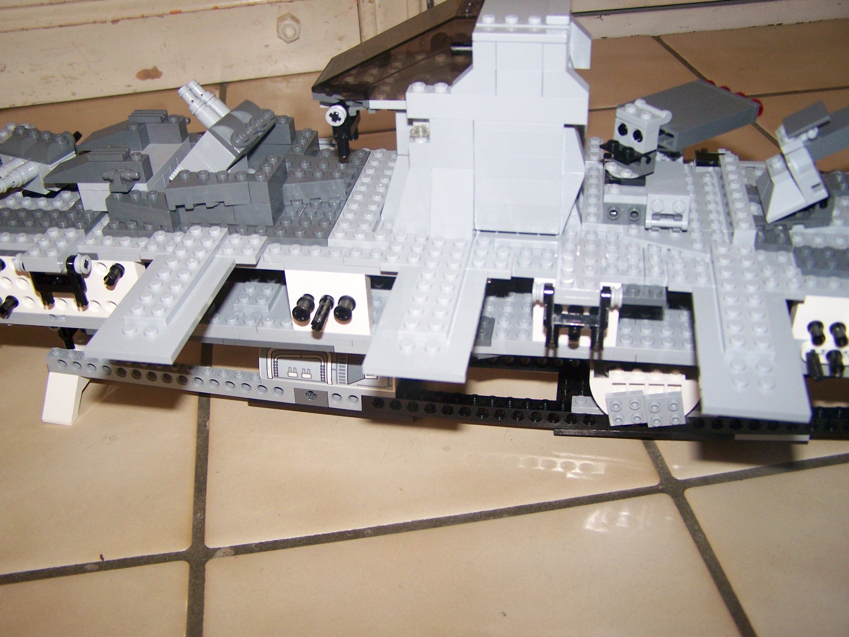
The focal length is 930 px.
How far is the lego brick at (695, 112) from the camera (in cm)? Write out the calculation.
Endpoints: (658, 140), (761, 106)
True span ~ 4.3 cm
Span in pixels = sqrt((761 - 658)**2 + (140 - 106)**2) = 108 px
Distance = focal length * true span / span in pixels = 930 * 4.3 / 108 = 37.0 cm
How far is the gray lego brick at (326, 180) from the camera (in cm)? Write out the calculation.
Endpoints: (285, 158), (369, 153)
True span ~ 3.6 cm
Span in pixels = sqrt((369 - 285)**2 + (158 - 153)**2) = 84 px
Distance = focal length * true span / span in pixels = 930 * 3.6 / 84 = 39.9 cm
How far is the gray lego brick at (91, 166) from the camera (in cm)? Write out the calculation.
Endpoints: (46, 175), (152, 174)
True span ~ 4.5 cm
Span in pixels = sqrt((152 - 46)**2 + (175 - 174)**2) = 106 px
Distance = focal length * true span / span in pixels = 930 * 4.5 / 106 = 39.5 cm
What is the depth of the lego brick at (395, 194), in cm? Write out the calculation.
Endpoints: (404, 154), (386, 223)
True span ~ 2.8 cm
Span in pixels = sqrt((404 - 386)**2 + (223 - 154)**2) = 71 px
Distance = focal length * true span / span in pixels = 930 * 2.8 / 71 = 36.7 cm
